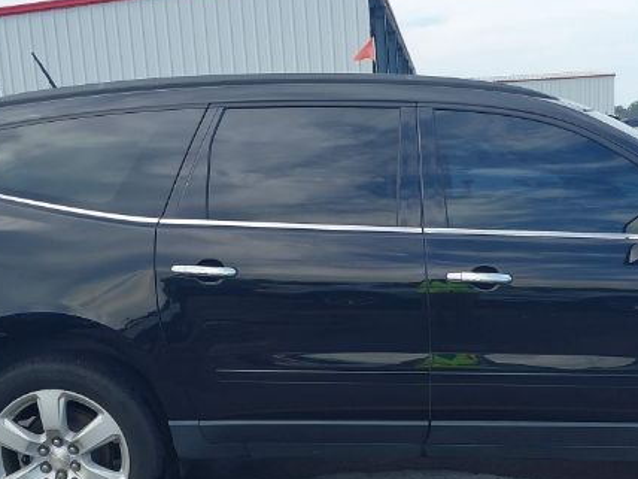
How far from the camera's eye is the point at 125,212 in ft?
13.1

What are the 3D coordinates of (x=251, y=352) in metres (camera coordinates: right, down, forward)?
(-0.26, 0.44, 3.85)

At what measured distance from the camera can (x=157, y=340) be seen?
388 cm

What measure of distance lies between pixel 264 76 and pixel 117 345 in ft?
4.08

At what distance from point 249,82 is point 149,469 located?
161cm

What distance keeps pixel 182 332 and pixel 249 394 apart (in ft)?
1.17

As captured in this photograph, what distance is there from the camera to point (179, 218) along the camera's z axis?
3951 mm

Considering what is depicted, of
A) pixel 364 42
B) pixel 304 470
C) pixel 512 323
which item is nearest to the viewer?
pixel 512 323

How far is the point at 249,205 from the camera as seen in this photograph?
3938 mm

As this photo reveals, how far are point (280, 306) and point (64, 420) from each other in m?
0.98

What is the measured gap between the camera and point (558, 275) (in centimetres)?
367

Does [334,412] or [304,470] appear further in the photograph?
[304,470]

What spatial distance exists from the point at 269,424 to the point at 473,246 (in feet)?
3.51

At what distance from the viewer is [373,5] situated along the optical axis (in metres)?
22.5

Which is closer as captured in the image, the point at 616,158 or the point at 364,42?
the point at 616,158

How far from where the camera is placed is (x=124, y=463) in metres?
3.98

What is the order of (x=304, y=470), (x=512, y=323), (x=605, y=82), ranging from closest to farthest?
(x=512, y=323), (x=304, y=470), (x=605, y=82)

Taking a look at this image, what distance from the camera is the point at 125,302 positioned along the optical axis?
153 inches

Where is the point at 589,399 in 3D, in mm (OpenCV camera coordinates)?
(1044, 614, 3723)

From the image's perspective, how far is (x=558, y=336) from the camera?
145 inches

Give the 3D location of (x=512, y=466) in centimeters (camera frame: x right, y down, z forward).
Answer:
(97, 114, 485)

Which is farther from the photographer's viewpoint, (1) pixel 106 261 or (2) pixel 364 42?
(2) pixel 364 42

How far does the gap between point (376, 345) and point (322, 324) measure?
22 cm
